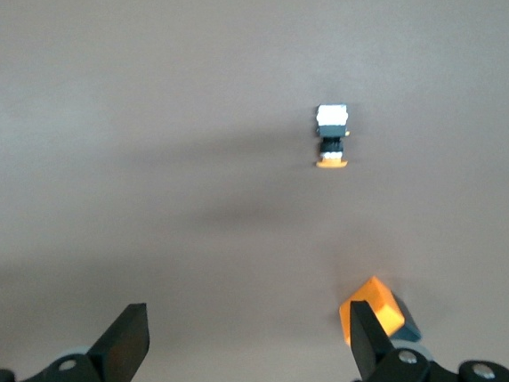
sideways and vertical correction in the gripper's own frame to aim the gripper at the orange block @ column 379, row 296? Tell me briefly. Move 6.0 inches right and 4.7 inches down.
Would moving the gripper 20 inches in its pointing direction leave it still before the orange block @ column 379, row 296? no
